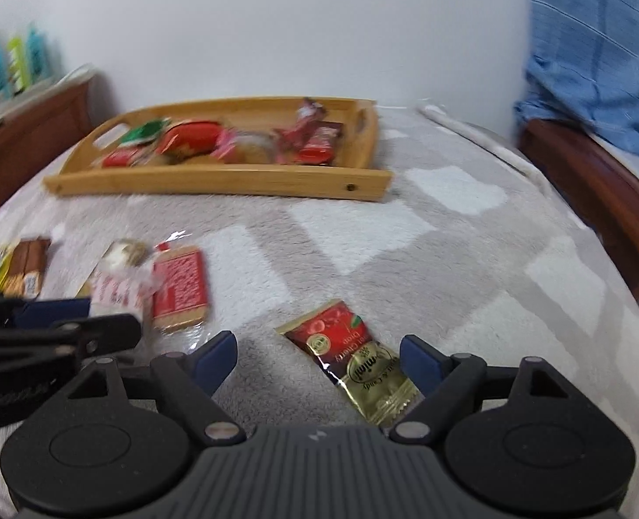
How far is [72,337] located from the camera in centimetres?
10.5

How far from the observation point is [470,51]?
49.7 cm

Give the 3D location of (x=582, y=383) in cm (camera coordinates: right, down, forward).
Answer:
(17.1, 8.2, 14.9)

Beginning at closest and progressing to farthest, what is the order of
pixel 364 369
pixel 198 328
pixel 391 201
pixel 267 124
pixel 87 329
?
1. pixel 87 329
2. pixel 364 369
3. pixel 198 328
4. pixel 391 201
5. pixel 267 124

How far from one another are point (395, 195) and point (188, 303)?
0.190 meters

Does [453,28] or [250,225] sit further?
[453,28]

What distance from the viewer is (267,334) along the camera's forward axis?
17.7 centimetres

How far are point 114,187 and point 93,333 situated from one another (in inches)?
8.51

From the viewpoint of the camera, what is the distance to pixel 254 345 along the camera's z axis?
17.2cm

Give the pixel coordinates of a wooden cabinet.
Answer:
[29, 142]

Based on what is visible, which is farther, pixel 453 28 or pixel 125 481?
pixel 453 28

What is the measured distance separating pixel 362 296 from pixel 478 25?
2.004ft

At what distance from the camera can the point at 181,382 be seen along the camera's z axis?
2.93 inches

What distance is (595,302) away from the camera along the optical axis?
198 millimetres

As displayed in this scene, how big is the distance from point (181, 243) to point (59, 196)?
223 mm

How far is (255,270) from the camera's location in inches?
8.30

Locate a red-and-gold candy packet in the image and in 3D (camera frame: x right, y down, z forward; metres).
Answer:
(358, 369), at (0.019, 0.054, 0.153)

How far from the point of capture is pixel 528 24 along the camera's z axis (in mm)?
420

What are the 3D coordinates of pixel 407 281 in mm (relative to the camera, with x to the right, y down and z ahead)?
(56, 14, 205)
